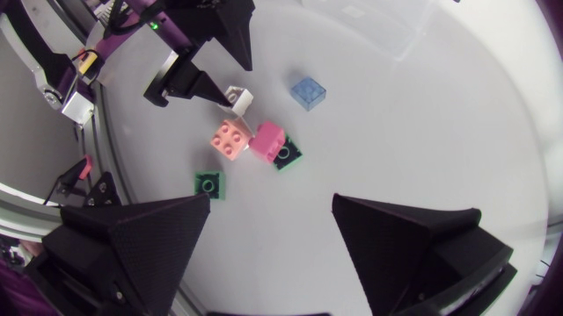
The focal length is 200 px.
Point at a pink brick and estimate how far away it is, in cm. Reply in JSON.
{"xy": [266, 144], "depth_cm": 18.2}
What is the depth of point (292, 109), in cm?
25.3
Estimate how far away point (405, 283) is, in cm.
4.1
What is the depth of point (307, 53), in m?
0.28
